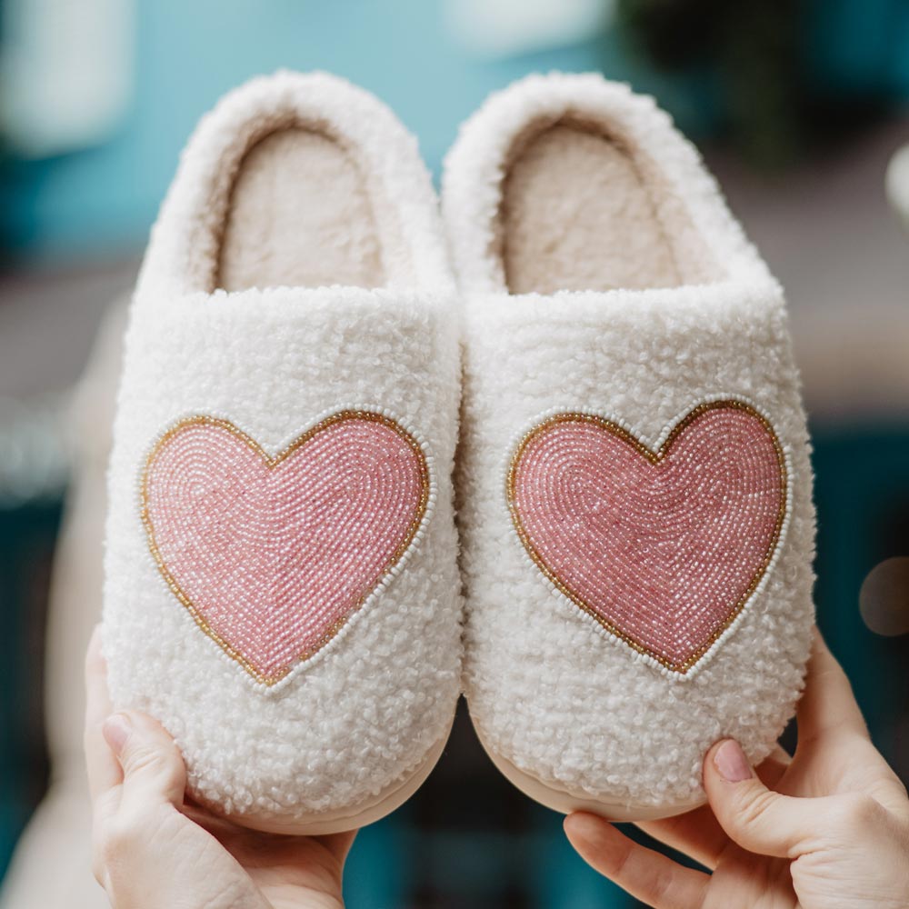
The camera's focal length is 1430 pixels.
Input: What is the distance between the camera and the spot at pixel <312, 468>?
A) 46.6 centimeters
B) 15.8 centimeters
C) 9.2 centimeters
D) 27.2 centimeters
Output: A
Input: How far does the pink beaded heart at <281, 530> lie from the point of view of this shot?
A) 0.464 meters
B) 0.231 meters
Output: A
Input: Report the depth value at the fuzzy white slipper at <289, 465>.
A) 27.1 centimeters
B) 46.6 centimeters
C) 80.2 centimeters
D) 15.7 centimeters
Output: B
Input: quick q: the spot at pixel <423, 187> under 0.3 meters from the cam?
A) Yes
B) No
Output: B
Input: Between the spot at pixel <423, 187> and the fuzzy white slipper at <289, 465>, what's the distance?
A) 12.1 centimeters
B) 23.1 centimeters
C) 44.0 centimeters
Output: A
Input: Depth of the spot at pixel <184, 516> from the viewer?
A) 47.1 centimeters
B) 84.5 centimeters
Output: A
